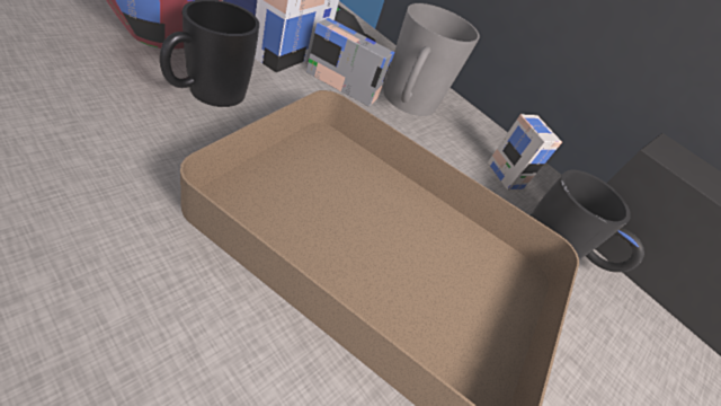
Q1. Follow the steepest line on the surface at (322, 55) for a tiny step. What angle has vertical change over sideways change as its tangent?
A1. 90 degrees

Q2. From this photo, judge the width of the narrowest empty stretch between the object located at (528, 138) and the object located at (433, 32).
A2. 10.0 cm

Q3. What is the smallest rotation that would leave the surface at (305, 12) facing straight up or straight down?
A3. 90 degrees

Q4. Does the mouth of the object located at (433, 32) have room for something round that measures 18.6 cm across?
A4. no

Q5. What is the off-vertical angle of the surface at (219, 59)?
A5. 2 degrees

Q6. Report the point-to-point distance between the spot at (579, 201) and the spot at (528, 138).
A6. 9.0 cm

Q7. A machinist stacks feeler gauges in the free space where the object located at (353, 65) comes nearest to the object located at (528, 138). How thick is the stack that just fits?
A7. 17.0 cm

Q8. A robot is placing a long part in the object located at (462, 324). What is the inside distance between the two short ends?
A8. 31.0 cm

